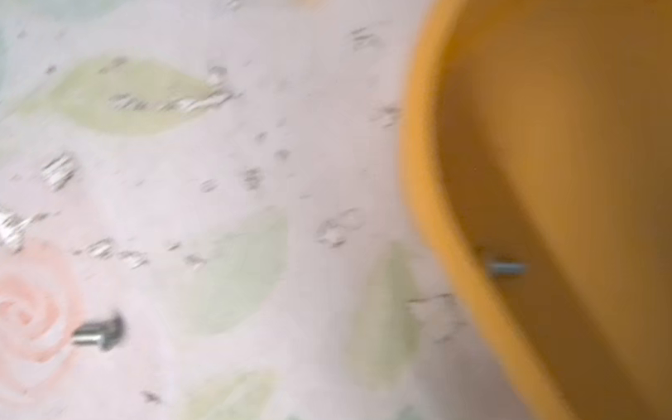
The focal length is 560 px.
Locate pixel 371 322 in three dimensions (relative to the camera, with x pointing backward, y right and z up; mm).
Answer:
(-187, 10, -34)

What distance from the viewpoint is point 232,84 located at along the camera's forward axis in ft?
0.59

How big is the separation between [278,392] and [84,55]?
0.398ft

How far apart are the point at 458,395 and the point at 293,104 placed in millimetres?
103

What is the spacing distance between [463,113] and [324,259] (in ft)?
0.21

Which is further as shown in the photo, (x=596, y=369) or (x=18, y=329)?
(x=596, y=369)

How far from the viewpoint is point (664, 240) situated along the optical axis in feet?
0.65

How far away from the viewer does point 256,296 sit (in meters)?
0.18

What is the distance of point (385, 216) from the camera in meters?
0.19

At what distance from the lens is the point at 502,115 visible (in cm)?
19.0

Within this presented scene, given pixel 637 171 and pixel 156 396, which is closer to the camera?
pixel 156 396

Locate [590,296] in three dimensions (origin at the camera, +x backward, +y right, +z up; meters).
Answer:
(-0.194, 0.080, -0.026)

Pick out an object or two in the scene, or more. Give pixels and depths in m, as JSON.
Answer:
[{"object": "loose screw", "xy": [101, 334], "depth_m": 0.173}]

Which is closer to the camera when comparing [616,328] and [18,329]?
[18,329]

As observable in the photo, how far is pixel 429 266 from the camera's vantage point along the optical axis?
0.624 ft

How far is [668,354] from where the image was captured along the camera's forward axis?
0.646ft

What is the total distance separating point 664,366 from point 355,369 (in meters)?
0.10

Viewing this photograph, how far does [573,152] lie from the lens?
19.4 cm
